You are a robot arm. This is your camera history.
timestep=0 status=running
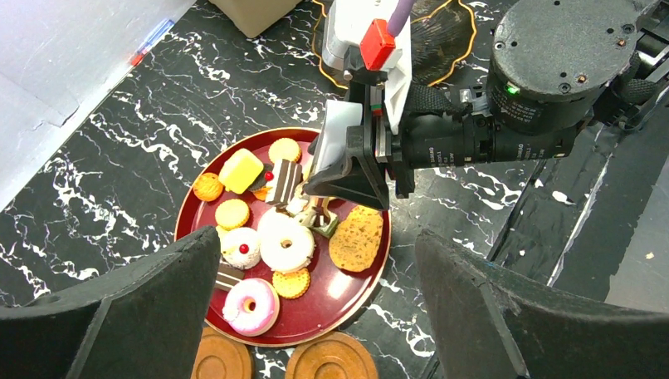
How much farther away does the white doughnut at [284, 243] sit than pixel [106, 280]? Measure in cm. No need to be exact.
By about 38 centimeters.
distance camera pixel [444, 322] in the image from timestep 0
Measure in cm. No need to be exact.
Its depth is about 12 centimeters.
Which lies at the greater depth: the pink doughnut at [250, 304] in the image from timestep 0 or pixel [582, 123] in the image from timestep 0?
The pink doughnut at [250, 304] in the image from timestep 0 lies farther out.
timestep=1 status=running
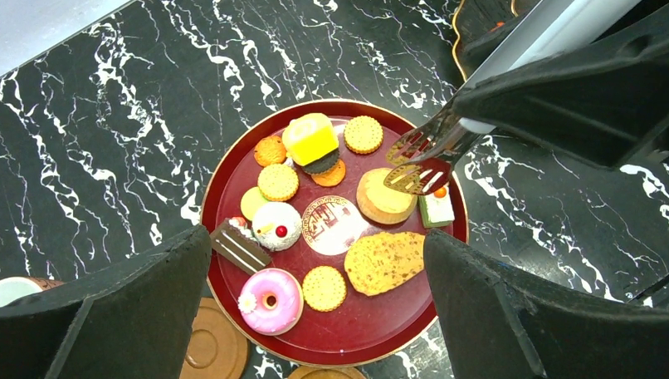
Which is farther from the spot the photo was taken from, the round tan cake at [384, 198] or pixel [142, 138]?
It would be pixel [142, 138].
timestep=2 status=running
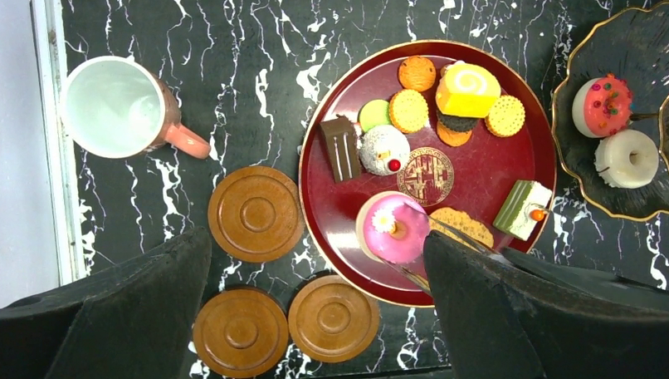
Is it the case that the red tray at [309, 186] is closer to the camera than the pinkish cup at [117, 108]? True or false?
False
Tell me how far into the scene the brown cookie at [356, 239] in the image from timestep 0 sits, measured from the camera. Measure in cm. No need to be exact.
I'd say 45 centimeters.
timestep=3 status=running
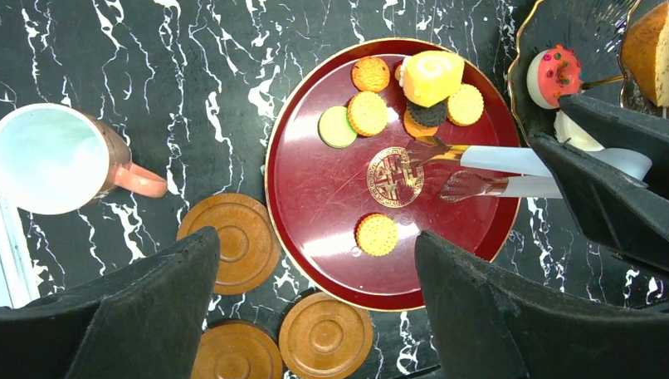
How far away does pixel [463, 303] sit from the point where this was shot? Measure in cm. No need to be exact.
The depth is 10 centimeters.
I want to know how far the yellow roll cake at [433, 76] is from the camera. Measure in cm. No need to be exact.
That's 37 centimeters.
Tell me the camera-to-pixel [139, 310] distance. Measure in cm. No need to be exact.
Looks like 8 centimeters.
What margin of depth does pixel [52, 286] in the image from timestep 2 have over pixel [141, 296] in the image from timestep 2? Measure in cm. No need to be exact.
Around 33 centimeters, I think.
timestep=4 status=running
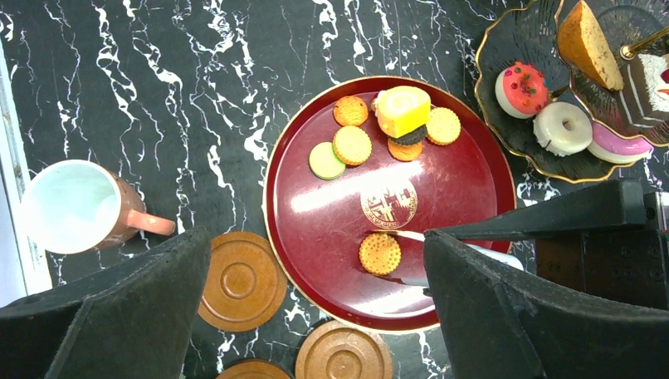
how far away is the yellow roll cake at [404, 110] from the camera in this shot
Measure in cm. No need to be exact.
The camera is 41 centimeters from the yellow roll cake at [404, 110].
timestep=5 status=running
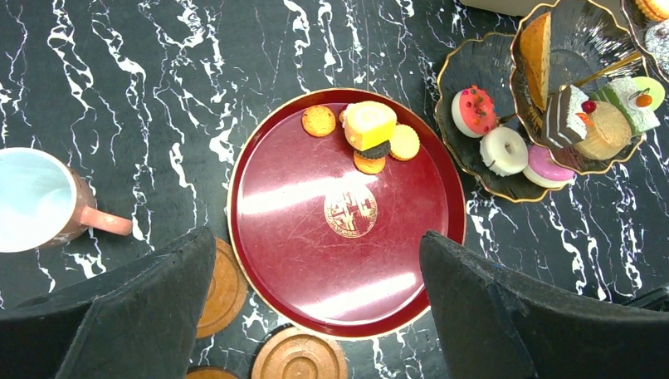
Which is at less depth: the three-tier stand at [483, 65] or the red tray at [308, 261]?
The red tray, it seems.
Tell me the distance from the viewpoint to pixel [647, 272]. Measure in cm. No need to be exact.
59 centimeters from the camera.
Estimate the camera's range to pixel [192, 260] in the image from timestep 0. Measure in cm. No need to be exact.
12 centimeters, roughly.
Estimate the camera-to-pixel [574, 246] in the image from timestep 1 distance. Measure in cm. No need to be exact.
41 centimeters or so.
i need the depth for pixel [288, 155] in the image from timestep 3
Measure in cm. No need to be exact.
39 centimeters, roughly.
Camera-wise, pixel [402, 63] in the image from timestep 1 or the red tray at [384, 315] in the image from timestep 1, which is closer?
The red tray at [384, 315] in the image from timestep 1 is nearer.
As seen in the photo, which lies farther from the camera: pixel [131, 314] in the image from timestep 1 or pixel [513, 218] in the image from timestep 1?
pixel [513, 218] in the image from timestep 1
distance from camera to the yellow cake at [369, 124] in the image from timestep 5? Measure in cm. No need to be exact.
Its depth is about 42 centimeters.
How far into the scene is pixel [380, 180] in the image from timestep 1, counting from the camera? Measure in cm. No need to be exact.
Close to 40 centimeters.
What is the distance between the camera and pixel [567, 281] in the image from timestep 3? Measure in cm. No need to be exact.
About 49 centimeters.
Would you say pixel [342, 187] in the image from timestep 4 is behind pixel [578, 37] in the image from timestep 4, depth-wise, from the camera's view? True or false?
True
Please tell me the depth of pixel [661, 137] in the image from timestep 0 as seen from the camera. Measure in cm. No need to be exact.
I'd say 47 centimeters.
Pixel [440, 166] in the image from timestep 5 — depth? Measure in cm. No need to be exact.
Somewhere near 49 centimeters.
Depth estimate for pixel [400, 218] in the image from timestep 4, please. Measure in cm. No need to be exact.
44 centimeters from the camera.
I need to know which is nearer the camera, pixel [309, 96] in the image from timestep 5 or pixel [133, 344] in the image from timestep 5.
That's pixel [133, 344] in the image from timestep 5.
